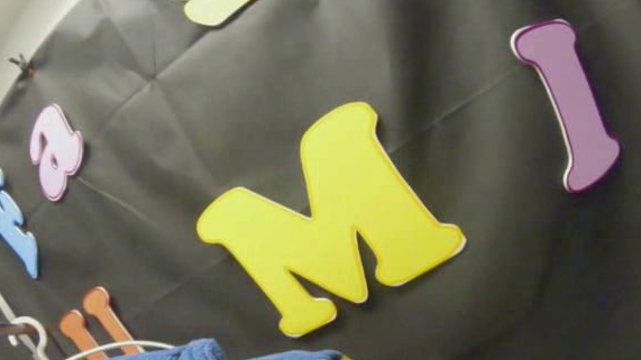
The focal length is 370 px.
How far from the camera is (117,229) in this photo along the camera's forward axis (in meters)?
0.611

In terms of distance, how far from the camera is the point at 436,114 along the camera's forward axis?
47.3 cm

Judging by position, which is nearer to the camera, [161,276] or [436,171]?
[436,171]

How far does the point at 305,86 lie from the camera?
516mm

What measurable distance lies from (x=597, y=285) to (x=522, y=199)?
245 mm

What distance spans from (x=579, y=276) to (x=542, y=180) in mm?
201

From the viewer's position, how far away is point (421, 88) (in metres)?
0.477

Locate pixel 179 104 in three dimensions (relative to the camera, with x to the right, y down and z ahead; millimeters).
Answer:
(-240, -151, 571)

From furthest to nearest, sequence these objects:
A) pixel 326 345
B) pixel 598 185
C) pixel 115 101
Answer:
1. pixel 115 101
2. pixel 326 345
3. pixel 598 185

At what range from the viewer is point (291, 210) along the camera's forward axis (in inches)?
20.42

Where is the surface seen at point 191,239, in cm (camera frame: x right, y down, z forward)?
(-21.9, 11.0, 57.0)

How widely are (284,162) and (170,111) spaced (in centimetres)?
23.9

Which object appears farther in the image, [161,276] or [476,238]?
[161,276]

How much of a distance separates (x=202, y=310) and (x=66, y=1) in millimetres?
946

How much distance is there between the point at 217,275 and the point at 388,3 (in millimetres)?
565

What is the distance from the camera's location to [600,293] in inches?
17.62

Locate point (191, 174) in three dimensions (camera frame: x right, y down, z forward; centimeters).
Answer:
(-21.2, -1.4, 56.5)

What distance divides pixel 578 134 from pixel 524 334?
37.6cm

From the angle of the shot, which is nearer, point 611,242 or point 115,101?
point 611,242

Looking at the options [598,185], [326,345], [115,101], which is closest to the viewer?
[598,185]

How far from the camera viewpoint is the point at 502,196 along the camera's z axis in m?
0.455

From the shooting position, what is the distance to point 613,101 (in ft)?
1.352

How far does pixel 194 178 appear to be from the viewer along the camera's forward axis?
1.850 feet
